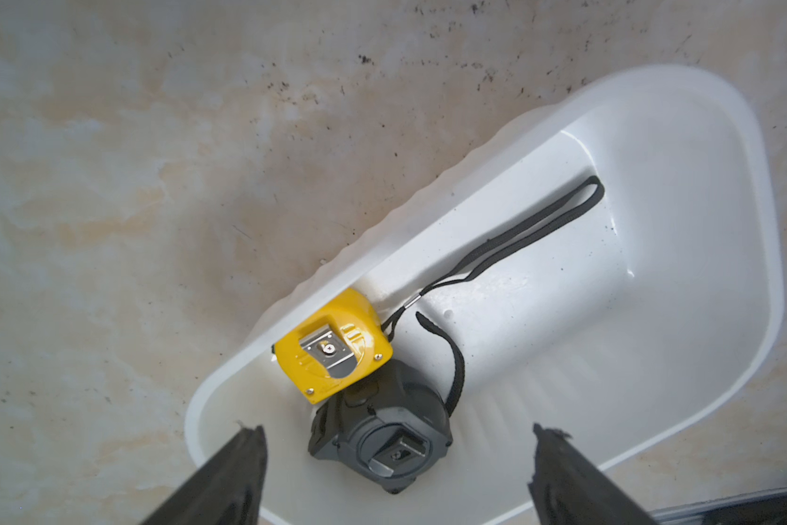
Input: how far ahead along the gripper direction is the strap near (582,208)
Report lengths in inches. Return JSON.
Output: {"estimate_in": 4}
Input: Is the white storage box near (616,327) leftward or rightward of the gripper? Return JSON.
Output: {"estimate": "right"}
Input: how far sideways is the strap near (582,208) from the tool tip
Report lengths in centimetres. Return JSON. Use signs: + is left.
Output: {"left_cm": -10}
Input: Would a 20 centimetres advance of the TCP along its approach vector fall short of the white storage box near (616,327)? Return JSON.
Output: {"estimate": false}
